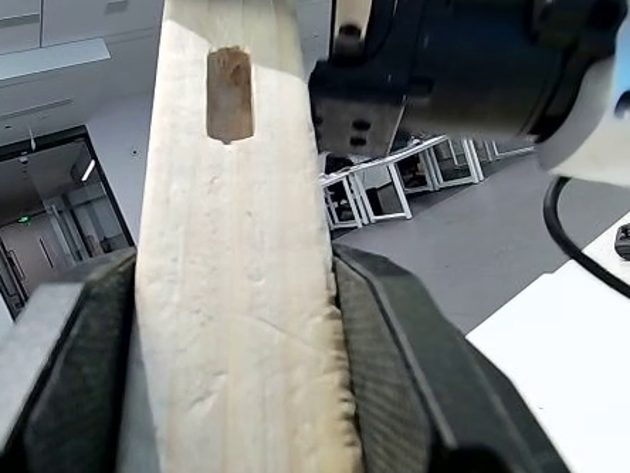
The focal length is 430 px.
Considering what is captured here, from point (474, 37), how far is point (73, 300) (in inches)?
5.87

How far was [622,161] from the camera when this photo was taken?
170 mm

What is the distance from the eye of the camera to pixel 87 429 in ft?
0.194

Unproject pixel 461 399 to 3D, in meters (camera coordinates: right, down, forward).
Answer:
(0.018, 0.021, 0.056)

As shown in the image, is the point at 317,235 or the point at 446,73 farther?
the point at 446,73

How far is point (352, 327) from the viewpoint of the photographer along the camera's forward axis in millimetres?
78

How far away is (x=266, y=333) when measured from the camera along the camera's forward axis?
0.077 m

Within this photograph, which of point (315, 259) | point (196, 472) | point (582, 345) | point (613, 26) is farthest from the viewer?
point (582, 345)

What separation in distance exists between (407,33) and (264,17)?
0.173 feet

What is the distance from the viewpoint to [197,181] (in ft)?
0.298

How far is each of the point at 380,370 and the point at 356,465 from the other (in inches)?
0.72

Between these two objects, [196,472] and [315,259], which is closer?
[196,472]

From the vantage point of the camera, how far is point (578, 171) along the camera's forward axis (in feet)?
0.577

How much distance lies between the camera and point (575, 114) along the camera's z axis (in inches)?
6.53

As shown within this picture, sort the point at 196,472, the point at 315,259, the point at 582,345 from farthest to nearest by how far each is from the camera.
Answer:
the point at 582,345
the point at 315,259
the point at 196,472

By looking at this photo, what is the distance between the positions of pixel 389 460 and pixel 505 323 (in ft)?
2.058

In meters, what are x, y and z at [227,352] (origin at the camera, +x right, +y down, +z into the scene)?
(-0.015, 0.020, 0.073)

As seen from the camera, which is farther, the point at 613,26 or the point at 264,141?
the point at 613,26

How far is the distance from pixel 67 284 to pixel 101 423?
2.3cm

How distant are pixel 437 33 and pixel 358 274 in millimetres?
111

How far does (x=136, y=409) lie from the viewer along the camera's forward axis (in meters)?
0.067

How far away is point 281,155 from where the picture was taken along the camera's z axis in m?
0.099

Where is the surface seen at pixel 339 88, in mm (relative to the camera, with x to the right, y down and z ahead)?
(8, -51, 152)
